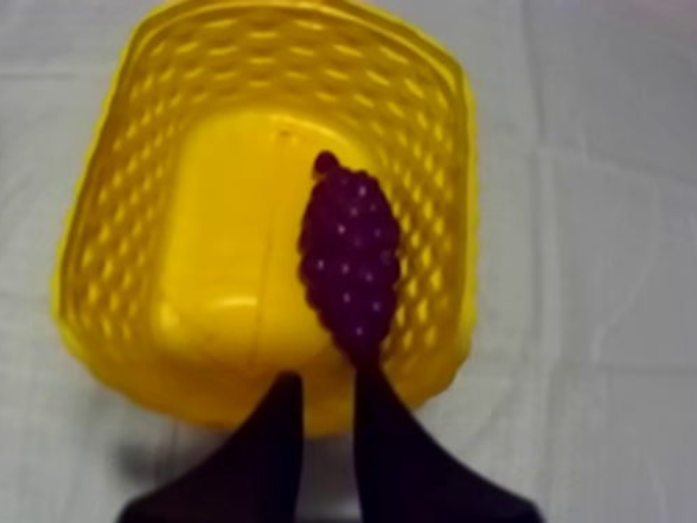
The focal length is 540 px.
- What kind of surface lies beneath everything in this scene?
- A pale, slightly wrinkled cloth covers the surface.
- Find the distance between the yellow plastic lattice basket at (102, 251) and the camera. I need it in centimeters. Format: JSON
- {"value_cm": 23.6}
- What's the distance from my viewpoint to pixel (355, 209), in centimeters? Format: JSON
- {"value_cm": 28.6}
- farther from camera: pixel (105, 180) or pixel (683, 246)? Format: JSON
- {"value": "pixel (683, 246)"}
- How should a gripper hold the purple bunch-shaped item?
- Gently, around its middle
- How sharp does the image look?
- Soft and slightly blurry
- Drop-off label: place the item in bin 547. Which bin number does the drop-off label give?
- Bin 547
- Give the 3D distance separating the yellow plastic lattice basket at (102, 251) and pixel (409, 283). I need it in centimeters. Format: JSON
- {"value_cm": 15.9}
